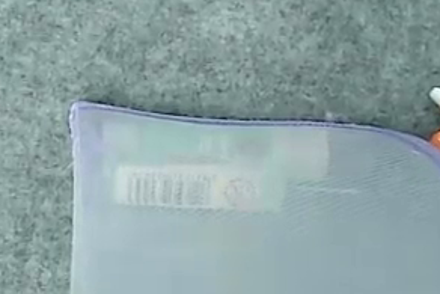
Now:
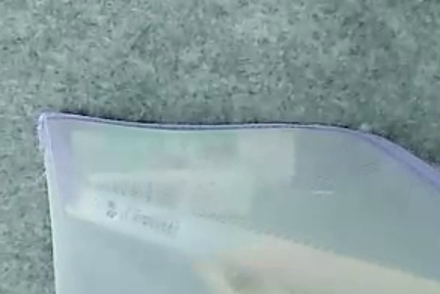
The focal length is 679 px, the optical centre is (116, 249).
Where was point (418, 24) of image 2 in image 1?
[384, 17]
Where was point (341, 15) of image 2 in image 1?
[307, 10]
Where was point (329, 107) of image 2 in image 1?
[298, 103]
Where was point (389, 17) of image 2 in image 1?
[356, 11]
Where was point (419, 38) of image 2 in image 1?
[386, 31]
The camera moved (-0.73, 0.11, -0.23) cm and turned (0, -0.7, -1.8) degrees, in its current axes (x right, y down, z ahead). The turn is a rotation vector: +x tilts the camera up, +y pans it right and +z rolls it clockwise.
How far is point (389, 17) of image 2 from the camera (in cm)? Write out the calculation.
In image 1: (356, 11)
Lens distortion: small
Corrected for the turn = (356, 11) rotated by (0, 0.7, 1.8) degrees = (373, 18)
Shift in x = 373 - 389 = -16 px
Pixels from centre = 373 - 116 = 257 px
Depth = (focal length * move right - pixels from centre * move ahead) / shift = (679 * (-0.73) - 257 * (-0.23)) / (-16) = (-495.67 - (-59.11)) / (-16) = -436.56 / (-16) = 27.3 cm
